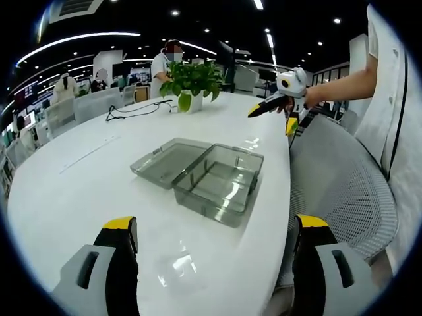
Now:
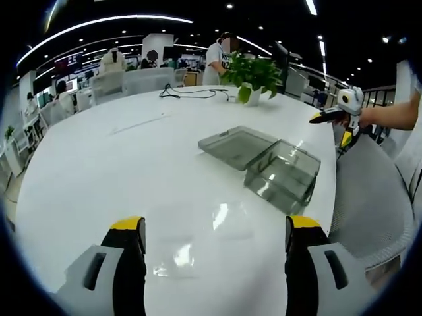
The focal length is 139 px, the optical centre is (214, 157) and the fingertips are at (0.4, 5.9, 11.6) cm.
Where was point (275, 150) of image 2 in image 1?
[210, 156]
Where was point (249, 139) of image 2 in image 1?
[186, 150]
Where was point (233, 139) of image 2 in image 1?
[170, 153]
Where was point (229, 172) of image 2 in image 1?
[161, 192]
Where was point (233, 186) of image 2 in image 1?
[166, 207]
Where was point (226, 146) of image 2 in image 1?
[160, 164]
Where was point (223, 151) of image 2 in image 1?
[155, 171]
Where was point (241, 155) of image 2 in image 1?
[169, 172]
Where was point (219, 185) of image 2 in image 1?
[153, 208]
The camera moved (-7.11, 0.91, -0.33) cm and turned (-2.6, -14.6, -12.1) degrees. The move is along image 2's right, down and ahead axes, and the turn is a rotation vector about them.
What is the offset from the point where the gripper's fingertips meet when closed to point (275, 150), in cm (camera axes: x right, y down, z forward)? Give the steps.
In image 1: (210, 156)
Lens distortion: too large to triangulate
Depth by eye ≈ 29.9 cm
Right of the camera ≈ 14.1 cm
Down from the camera ≈ -1.6 cm
Offset = (right, down, depth) - fingertips = (14.1, -1.6, 29.9) - (0.4, 5.9, 11.6) = (13.7, -7.5, 18.3) cm
Between the fingers? no
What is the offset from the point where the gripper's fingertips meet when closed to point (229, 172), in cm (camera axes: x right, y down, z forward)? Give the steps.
In image 1: (161, 192)
Lens distortion: too large to triangulate
Depth by eye ≈ 26.8 cm
Right of the camera = (x - centre x) * depth / focal length = (229 - 214) * 26.8 / 139 = 2.9 cm
Down from the camera = (y - centre y) * depth / focal length = (172 - 157) * 26.8 / 139 = 2.9 cm
Offset = (right, down, depth) - fingertips = (2.9, 2.9, 26.8) - (0.4, 5.9, 11.6) = (2.5, -3.0, 15.2) cm
Between the fingers? no
